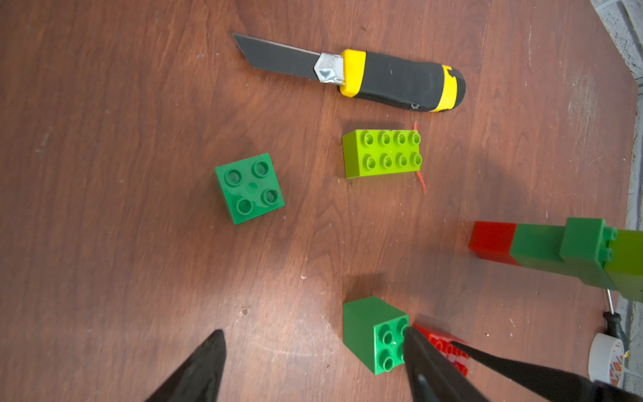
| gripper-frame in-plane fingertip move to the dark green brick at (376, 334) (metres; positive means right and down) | 0.04, 0.05 |
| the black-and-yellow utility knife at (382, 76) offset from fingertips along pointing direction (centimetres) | 14 |
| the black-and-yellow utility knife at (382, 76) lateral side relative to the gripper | right |
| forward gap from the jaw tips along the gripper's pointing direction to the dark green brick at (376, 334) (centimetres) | 3 |
